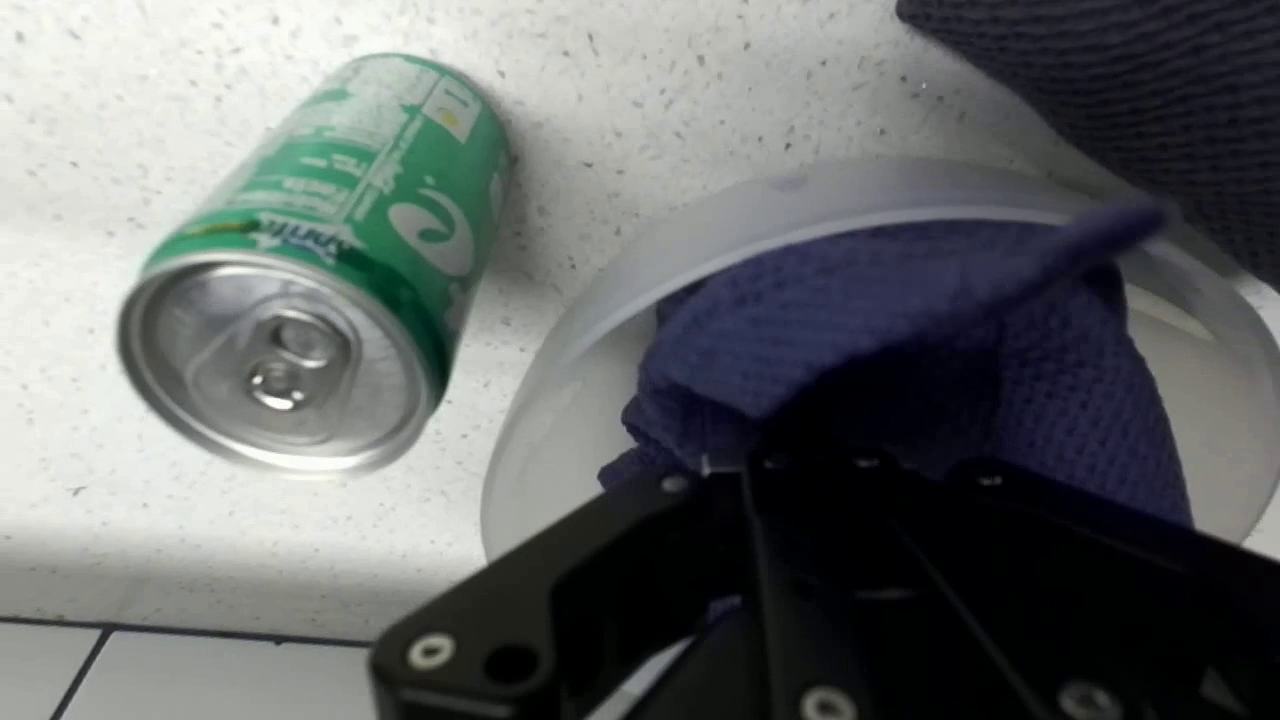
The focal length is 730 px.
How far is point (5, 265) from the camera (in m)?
0.24
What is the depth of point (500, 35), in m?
0.19
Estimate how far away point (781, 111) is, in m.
0.20
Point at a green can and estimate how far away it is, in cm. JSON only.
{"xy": [330, 231], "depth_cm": 12.4}
